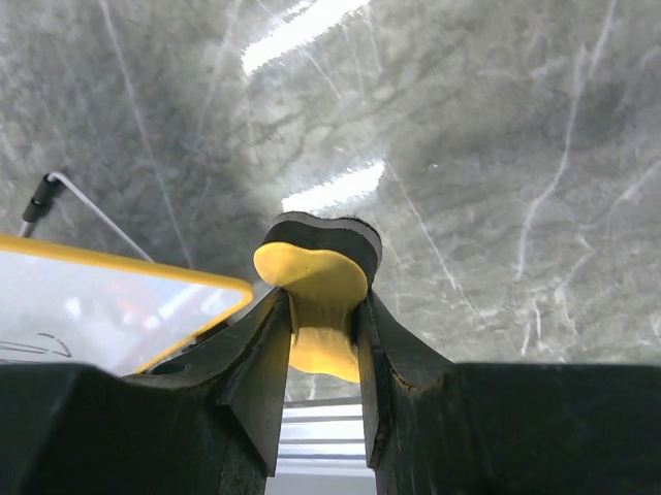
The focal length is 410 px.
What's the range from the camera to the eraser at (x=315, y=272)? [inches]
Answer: The camera sees the eraser at (x=315, y=272) at a depth of 4.8 in.
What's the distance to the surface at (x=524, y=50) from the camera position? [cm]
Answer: The camera is separated from the surface at (x=524, y=50) by 16.2 cm.
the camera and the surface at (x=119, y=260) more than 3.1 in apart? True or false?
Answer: true
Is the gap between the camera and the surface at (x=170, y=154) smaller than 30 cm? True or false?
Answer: true
